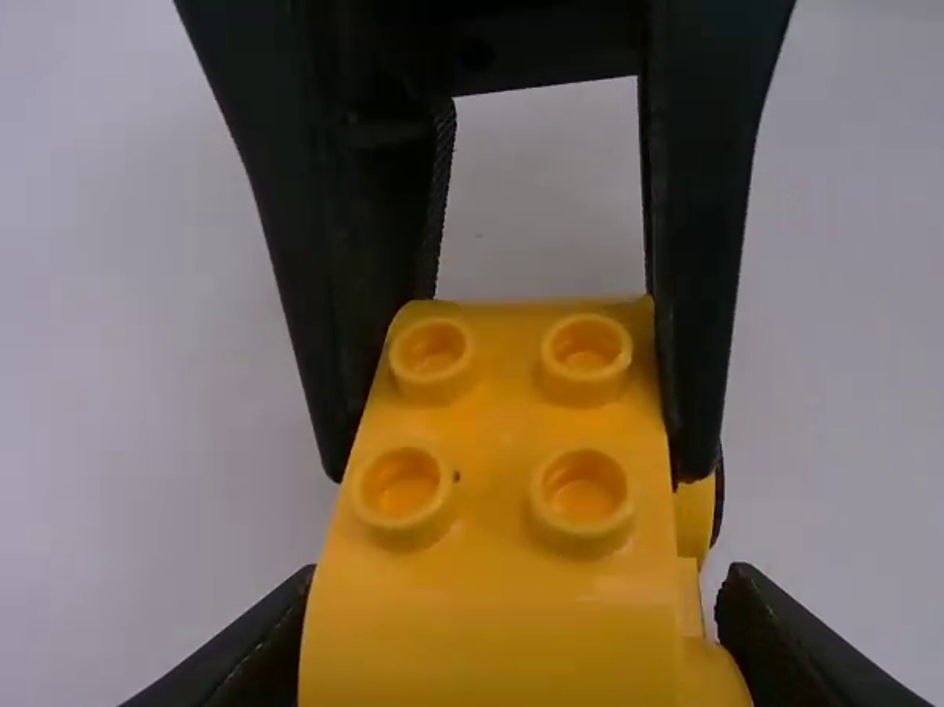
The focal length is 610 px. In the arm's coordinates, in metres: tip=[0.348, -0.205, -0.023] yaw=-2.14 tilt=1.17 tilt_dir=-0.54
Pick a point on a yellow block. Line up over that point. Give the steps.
Yellow block: pixel (506, 593)
Going straight down, the gripper lands at: (517, 602)
Offset right in the image ≈ 0.002 m
Offset up in the image ≈ -0.014 m
Image right, in the arm's axes = (cos(yaw), sin(yaw)) = (cos(-2.14), sin(-2.14)) = (-0.539, -0.842)
Image up, in the arm's axes = (-sin(yaw), cos(yaw)) = (0.842, -0.539)
Move = offset right · image right + offset up · image up = 0.002 · (-0.539, -0.842) + (-0.014) · (0.842, -0.539) = (-0.013, 0.006) m
New position = tip + move = (0.348, -0.205) + (-0.013, 0.006) = (0.335, -0.199) m
Length of the move = √((-0.013)² + 0.006²) = 0.014 m
Lined up to begin with (within 0.02 m)? 0.014 < 0.02, so yes
